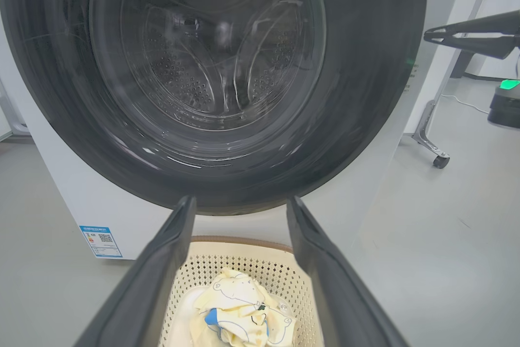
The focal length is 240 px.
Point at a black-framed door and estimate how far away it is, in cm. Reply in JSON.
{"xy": [356, 120], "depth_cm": 29.9}
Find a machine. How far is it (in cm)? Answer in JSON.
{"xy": [66, 192], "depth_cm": 43.2}
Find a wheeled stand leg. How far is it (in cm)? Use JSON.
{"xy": [430, 145], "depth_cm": 98.7}
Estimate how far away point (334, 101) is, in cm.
30.1
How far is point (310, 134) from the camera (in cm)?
32.8
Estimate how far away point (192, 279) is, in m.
0.50
